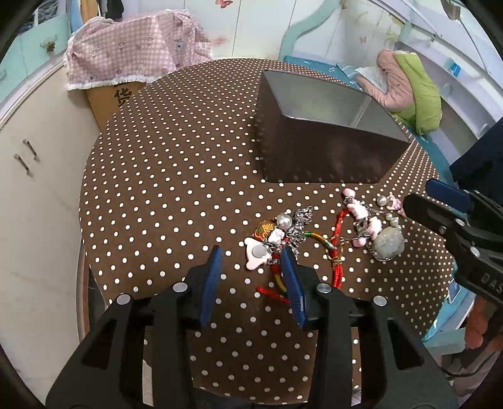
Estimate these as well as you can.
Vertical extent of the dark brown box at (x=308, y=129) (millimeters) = 68
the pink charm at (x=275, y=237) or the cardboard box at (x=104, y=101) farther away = cardboard box
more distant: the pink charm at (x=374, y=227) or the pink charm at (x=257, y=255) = pink charm at (x=374, y=227)
